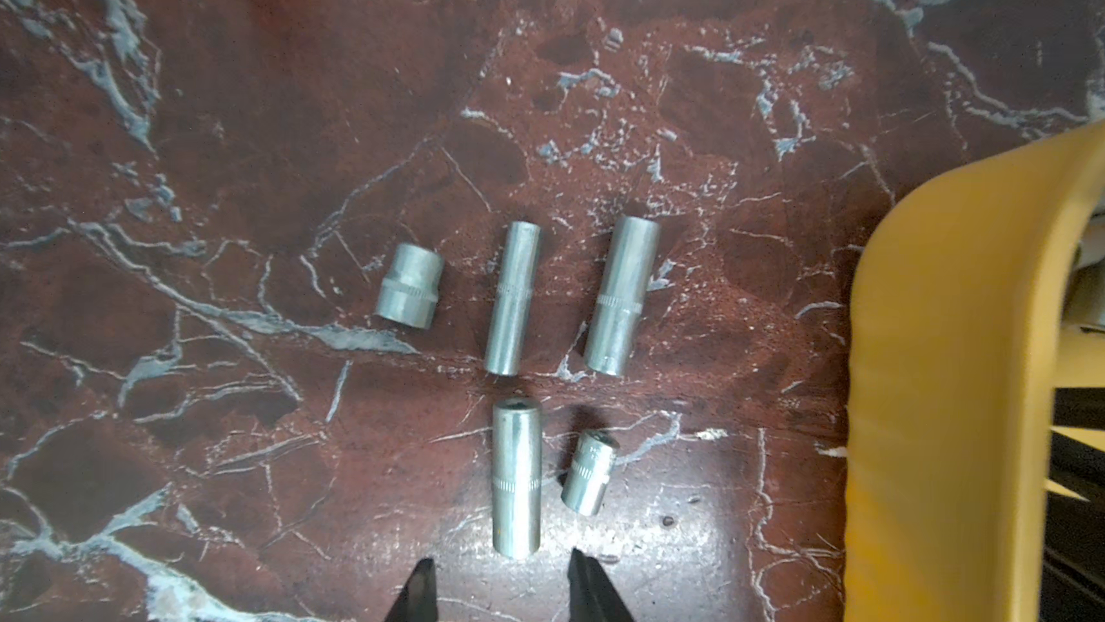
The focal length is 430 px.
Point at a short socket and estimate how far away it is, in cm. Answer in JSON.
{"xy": [410, 284], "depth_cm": 13.3}
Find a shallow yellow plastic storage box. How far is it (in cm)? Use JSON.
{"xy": [960, 365], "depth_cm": 10.8}
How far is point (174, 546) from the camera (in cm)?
15.6
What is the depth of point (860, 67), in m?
0.147
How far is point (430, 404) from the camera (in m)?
0.154
